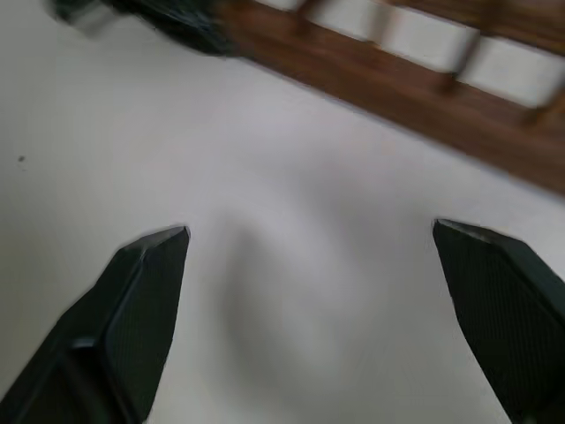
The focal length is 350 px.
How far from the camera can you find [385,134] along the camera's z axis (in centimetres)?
16.5

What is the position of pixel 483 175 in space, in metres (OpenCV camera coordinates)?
(0.090, -0.016, 0.151)

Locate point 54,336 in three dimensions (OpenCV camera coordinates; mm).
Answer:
(-37, 21, 57)

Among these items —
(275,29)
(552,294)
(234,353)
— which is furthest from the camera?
(275,29)

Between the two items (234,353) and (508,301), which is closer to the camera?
(508,301)

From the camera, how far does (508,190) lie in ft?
0.483

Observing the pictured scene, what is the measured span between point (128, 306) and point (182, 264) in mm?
32

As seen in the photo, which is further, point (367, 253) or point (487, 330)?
point (367, 253)

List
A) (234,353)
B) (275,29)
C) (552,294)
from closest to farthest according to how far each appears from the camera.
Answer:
1. (552,294)
2. (234,353)
3. (275,29)

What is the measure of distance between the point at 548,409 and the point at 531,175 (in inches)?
4.68

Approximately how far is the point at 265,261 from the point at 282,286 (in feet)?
0.040

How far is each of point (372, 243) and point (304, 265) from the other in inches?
1.13

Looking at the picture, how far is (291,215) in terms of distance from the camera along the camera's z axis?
14.9cm

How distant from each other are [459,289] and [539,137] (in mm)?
100

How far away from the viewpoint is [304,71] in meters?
0.175

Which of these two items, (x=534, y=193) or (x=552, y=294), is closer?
(x=552, y=294)

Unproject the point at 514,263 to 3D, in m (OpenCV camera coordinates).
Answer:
(0.046, 0.010, 0.067)

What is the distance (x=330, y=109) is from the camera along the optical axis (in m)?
0.175

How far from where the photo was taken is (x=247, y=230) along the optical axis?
14.6cm

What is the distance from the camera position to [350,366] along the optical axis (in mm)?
120

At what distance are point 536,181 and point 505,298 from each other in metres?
0.108

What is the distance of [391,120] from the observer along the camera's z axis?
16.7 cm

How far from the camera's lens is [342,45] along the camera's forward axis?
0.165 meters
